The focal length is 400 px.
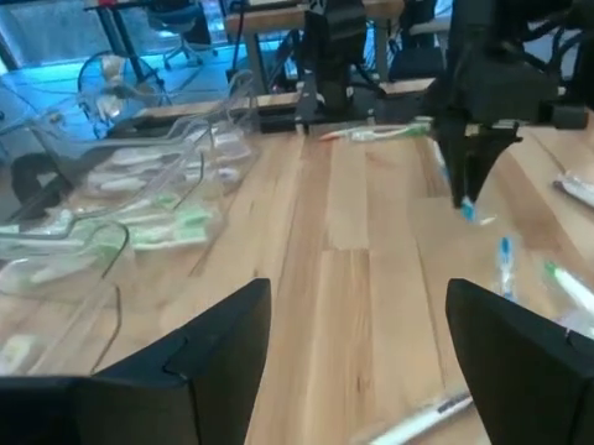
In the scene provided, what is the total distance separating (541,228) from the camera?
1.141ft

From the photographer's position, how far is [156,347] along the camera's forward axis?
6.7cm

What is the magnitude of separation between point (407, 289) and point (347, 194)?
160 millimetres

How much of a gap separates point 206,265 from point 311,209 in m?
0.125

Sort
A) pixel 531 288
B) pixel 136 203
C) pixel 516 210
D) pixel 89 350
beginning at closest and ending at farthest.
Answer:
1. pixel 531 288
2. pixel 89 350
3. pixel 516 210
4. pixel 136 203

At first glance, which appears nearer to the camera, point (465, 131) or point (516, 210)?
point (465, 131)

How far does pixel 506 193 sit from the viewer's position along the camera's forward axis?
40.0 centimetres

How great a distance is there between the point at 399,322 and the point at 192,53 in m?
4.218

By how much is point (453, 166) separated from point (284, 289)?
18.9 cm

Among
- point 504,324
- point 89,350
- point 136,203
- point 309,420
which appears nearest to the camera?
point 504,324

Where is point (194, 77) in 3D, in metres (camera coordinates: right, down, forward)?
(-0.916, -1.317, 3.717)

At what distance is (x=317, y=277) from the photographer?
34.8 cm

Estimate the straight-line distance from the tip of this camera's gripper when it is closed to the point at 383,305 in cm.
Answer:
21.0

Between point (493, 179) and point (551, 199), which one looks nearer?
point (551, 199)

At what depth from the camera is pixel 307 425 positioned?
242 millimetres

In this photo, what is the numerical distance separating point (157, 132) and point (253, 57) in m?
1.357

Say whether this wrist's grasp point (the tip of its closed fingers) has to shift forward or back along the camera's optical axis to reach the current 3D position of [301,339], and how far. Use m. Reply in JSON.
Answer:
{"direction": "forward", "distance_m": 0.188}

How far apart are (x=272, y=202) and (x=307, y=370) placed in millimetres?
228

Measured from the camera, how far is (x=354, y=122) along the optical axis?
591 millimetres

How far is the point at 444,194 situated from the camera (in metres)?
0.416

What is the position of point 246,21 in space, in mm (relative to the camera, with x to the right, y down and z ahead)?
(-215, -877, 1770)

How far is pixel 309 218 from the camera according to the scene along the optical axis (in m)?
0.423

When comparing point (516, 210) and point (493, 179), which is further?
point (493, 179)

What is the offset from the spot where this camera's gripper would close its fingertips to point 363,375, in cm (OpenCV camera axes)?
(2.5, 8.2, 15.4)

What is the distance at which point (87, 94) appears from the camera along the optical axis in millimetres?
3149

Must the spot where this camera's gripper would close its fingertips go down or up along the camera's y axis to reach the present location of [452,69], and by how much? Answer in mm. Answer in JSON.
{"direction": "up", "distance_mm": 151}

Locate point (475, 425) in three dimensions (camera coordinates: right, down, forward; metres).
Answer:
(0.103, 0.118, 0.221)
